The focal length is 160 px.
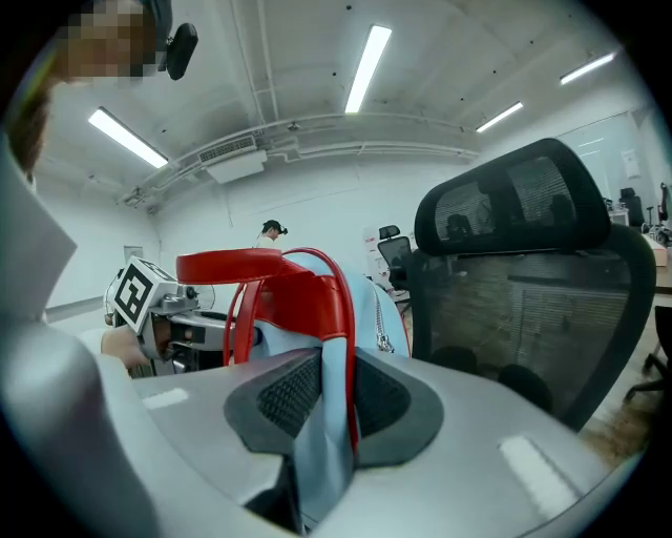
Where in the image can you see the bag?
[373,305]

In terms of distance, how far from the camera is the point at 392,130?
8.422 ft

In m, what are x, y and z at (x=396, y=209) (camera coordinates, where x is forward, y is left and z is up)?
(3.013, -1.228, 1.247)

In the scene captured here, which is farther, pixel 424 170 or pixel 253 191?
pixel 424 170

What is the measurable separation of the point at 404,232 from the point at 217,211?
11.945 feet

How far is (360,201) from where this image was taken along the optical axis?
287.6cm

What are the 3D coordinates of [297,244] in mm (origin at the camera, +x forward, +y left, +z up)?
(2724, 680, 462)

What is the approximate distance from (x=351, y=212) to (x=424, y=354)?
281.5cm

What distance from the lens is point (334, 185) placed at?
2.77 metres

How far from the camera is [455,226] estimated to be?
0.900ft

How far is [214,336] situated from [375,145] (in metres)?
3.29

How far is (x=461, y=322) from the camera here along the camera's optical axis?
0.28 metres

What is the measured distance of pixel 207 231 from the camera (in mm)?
2397

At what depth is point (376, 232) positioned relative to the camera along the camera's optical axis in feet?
9.11

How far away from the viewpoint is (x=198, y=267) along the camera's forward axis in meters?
0.08

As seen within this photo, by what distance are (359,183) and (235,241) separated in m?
2.55

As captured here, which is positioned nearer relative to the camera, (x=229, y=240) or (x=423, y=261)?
(x=423, y=261)
